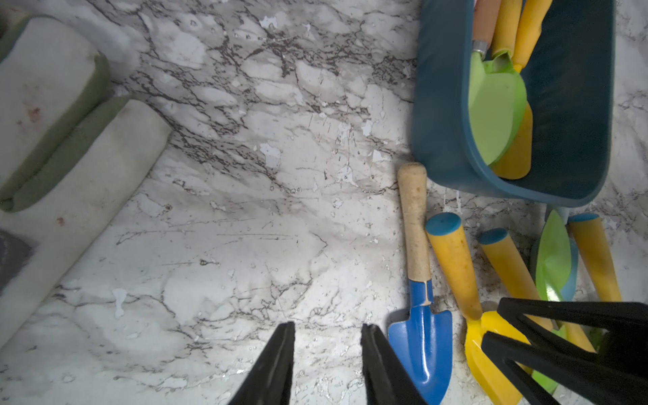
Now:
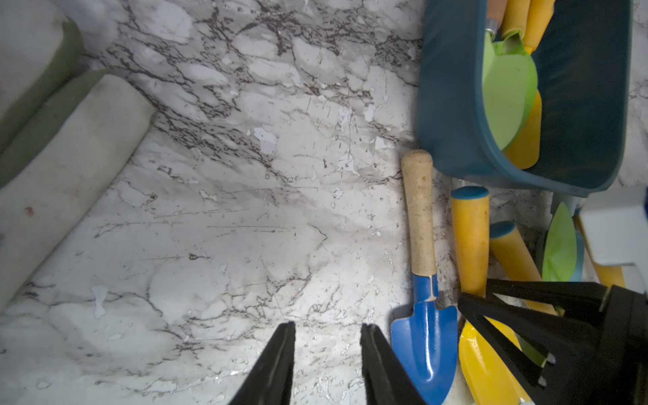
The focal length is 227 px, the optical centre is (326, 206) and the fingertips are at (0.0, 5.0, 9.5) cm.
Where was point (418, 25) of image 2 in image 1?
[413, 46]
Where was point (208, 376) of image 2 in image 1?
[216, 374]
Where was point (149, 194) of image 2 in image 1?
[165, 205]
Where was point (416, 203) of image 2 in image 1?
[411, 212]
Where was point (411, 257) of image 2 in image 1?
[407, 263]
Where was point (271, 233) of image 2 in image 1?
[275, 241]
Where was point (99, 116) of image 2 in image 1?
[123, 136]
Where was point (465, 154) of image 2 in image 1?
[455, 167]
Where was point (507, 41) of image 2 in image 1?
[497, 60]
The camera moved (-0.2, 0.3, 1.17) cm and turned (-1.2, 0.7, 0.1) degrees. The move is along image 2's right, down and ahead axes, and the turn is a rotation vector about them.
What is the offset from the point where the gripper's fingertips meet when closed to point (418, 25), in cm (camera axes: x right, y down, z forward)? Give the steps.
Match in image 1: (413, 46)
Lens distortion: small
Without the rotation = (413, 46) rotated by (1.2, -0.7, -0.1) degrees = (411, 39)
Shift in y = 39 − 25 = 14 px
Pixels from centre = 39 − 206 = -167 px
Depth = (focal length × move down − pixels from centre × move ahead) / shift = (227 × 0.3 − (-167) × 1.17) / 14 = (68.1 − (-195.39)) / 14 = 263.49 / 14 = 18.8 cm
Right of the camera ≈ 7.6 cm
Down from the camera ≈ -14.1 cm
Offset = (right, down, depth) − fingertips = (7.6, -14.1, 18.8) − (0.0, 5.0, 9.5) = (7.6, -19.1, 9.3) cm
Would the fingertips close on that exact spot? no
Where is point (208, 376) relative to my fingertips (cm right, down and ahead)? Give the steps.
Match in image 1: (216, 374)
Lens distortion: small
Without the rotation = (216, 374) rotated by (1.2, -0.7, -0.1) degrees = (215, 368)
Shift in y = 368 − 376 = -8 px, too small to triangulate
Estimated depth ≈ 14.1 cm
Right of the camera ≈ -7.4 cm
Down from the camera ≈ 9.9 cm
Offset = (right, down, depth) − fingertips = (-7.4, 9.9, 14.1) − (0.0, 5.0, 9.5) = (-7.4, 4.9, 4.6) cm
Would the fingertips close on that exact spot? no
